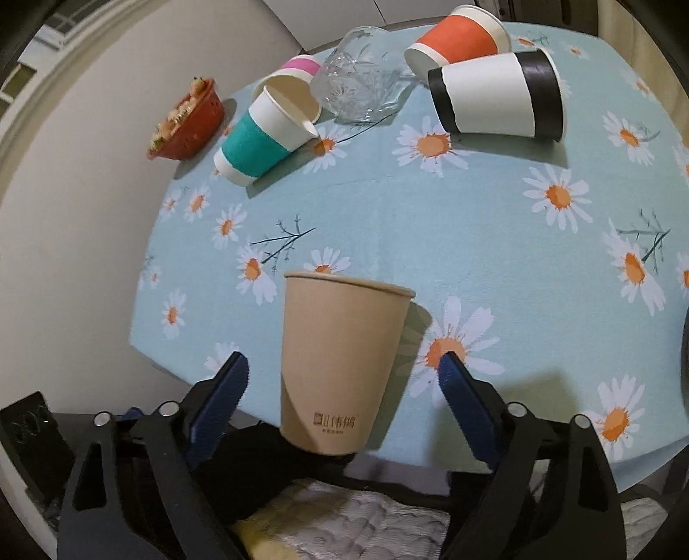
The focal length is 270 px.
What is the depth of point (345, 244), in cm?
19.1
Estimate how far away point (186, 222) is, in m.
0.32
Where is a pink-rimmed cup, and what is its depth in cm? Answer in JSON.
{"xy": [295, 74], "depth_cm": 19.2}
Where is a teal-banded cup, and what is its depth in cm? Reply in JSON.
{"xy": [274, 127], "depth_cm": 19.3}
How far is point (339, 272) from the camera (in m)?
0.19
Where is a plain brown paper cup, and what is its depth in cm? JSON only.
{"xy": [343, 325], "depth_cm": 11.0}
